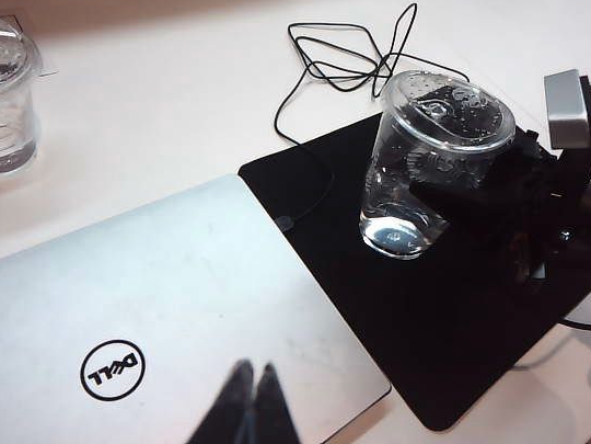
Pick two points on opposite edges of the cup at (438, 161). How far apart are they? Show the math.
Actual size: about 15.6 cm
Opposite edges: (420, 255), (455, 79)
Size in the image = sqrt((455 - 420)^2 + (255 - 79)^2) = 179 px
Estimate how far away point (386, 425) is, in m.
0.367
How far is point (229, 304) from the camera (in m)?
0.381
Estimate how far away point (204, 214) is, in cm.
42.7
